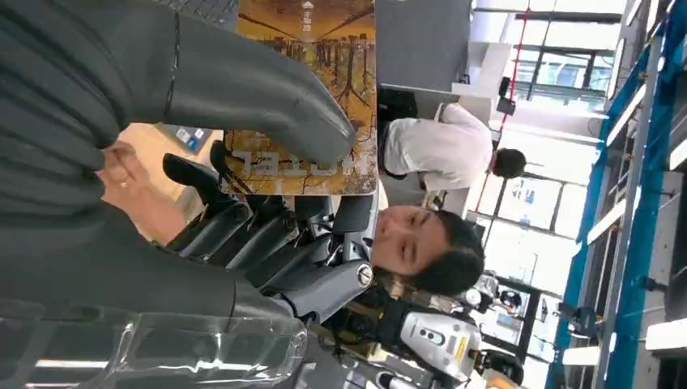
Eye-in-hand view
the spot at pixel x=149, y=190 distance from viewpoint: 596 millimetres.
